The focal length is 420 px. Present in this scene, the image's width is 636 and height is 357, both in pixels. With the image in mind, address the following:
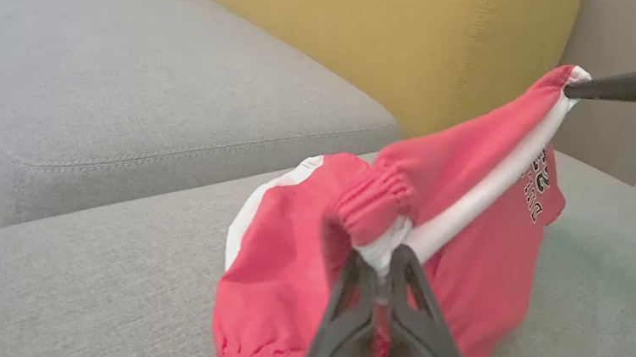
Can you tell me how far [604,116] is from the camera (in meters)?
0.757

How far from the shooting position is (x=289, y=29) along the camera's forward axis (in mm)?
1070

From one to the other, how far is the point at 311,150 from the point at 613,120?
1.976ft

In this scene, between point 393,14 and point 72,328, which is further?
point 393,14

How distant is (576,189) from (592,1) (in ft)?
1.676

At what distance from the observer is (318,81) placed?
0.729 meters

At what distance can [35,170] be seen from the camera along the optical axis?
456mm

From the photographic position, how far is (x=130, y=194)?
48.1 centimetres

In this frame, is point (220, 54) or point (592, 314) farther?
point (220, 54)

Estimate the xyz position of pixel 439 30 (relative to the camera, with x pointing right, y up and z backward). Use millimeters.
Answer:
(202, 245, -695)

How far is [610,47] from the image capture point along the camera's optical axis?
28.87 inches

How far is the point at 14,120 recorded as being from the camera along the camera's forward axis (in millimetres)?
508

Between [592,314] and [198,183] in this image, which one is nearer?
[592,314]

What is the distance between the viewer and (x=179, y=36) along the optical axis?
31.14 inches

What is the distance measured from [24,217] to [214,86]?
11.05 inches

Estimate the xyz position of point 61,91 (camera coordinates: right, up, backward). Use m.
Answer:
(-0.304, 0.102, -0.554)

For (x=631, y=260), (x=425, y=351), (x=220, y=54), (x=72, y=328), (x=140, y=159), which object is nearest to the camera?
(x=425, y=351)

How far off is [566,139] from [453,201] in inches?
32.64

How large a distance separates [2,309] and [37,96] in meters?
0.388

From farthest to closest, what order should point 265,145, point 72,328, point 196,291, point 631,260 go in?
point 265,145 → point 631,260 → point 196,291 → point 72,328

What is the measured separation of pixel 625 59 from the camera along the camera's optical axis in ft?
2.341

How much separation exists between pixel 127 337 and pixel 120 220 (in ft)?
0.402

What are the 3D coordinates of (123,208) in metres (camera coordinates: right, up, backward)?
(-0.147, -0.024, -0.342)
